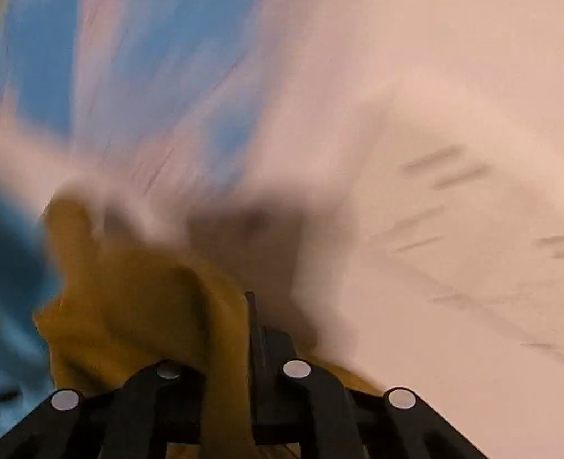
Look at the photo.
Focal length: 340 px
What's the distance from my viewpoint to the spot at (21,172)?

Approx. 28.0 cm

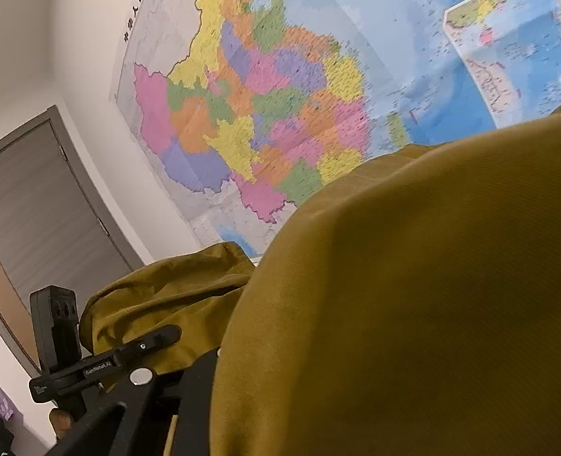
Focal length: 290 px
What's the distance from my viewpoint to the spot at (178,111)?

Approx. 54.2 cm

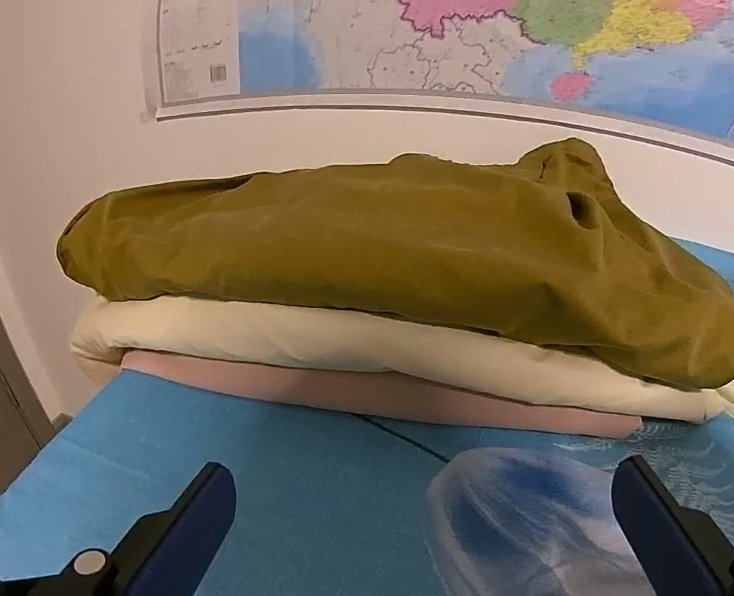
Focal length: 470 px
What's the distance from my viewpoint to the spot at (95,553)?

Approx. 6.7 cm

